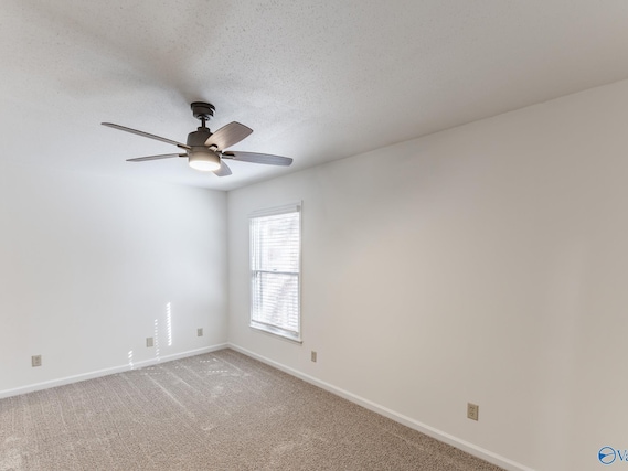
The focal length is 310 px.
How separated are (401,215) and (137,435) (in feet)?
9.33

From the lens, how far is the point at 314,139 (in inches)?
106

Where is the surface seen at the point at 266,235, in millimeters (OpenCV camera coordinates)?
(-642, 1, 4261)

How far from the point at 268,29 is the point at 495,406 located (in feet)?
8.75

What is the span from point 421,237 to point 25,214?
403 centimetres

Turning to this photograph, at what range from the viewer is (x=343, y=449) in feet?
7.76

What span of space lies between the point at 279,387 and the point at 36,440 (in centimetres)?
204

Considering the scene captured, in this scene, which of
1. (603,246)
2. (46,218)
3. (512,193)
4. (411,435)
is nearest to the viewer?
(603,246)

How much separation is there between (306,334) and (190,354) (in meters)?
1.93

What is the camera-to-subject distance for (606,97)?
71.0 inches

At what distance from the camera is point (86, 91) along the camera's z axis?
1.82 m

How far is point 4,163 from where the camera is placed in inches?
127

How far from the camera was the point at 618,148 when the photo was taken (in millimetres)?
1769

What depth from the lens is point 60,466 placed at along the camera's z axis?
2188mm

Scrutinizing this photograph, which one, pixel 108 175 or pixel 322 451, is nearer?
pixel 322 451

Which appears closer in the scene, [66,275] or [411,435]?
[411,435]

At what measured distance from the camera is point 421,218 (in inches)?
103

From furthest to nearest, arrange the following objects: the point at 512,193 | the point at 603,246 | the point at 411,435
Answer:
the point at 411,435, the point at 512,193, the point at 603,246

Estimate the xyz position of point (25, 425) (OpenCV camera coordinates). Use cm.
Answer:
(-247, 163, 269)

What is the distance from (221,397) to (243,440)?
80cm

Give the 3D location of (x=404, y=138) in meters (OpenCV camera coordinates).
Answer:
(0.77, -0.82, 2.66)

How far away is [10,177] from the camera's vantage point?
3.27m

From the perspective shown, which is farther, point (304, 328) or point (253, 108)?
point (304, 328)
